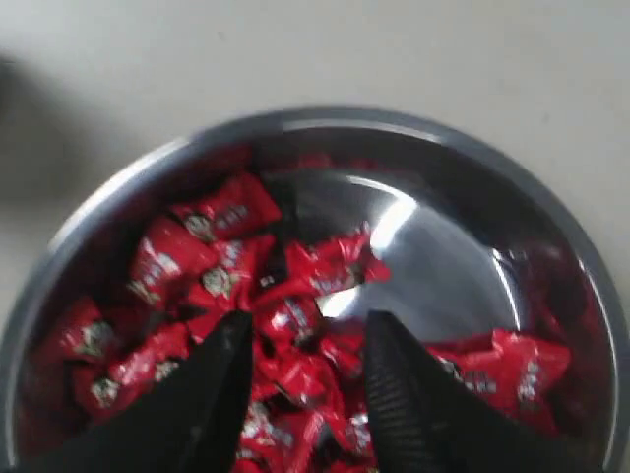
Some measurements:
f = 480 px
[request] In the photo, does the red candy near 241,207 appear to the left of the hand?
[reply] yes
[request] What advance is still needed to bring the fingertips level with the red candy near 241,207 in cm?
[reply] 8.0 centimeters
